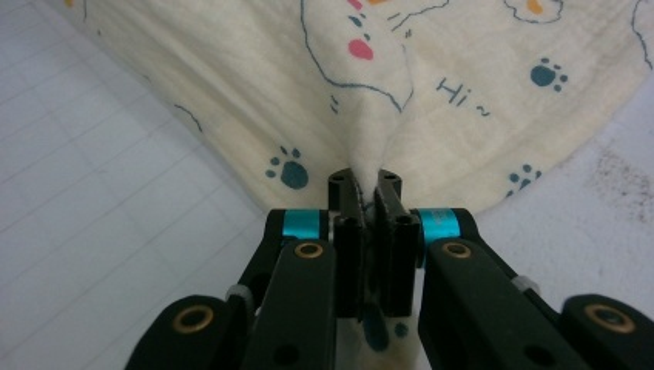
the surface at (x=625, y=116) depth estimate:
0.14 m
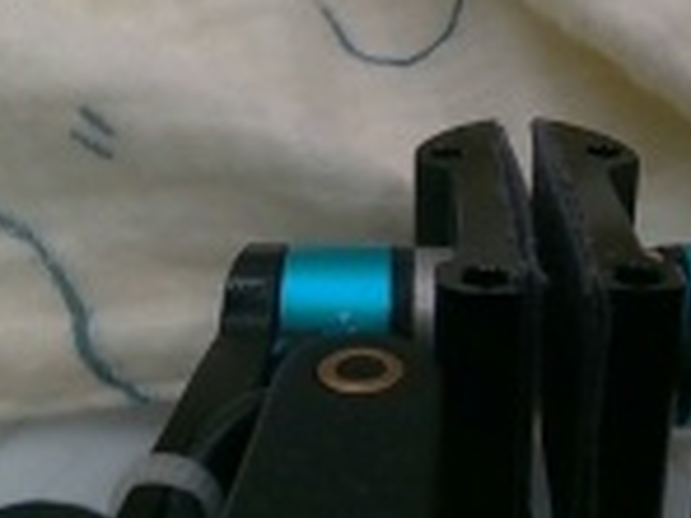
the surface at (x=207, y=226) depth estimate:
0.10 m
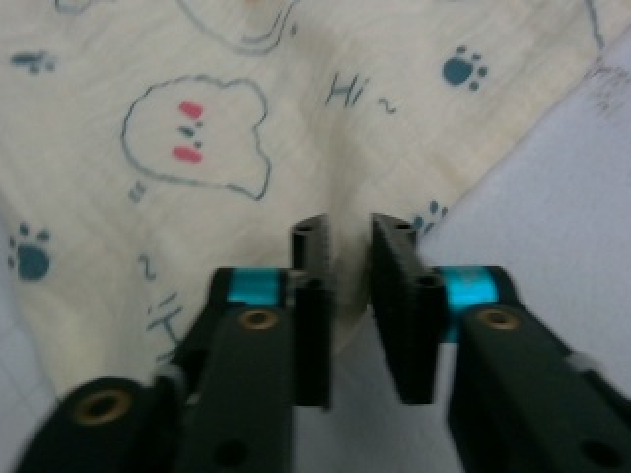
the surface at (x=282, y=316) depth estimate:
0.07 m
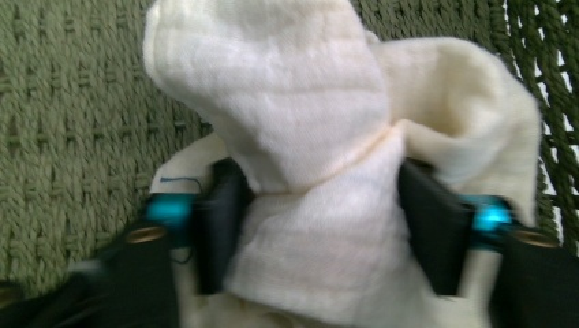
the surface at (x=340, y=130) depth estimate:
0.09 m
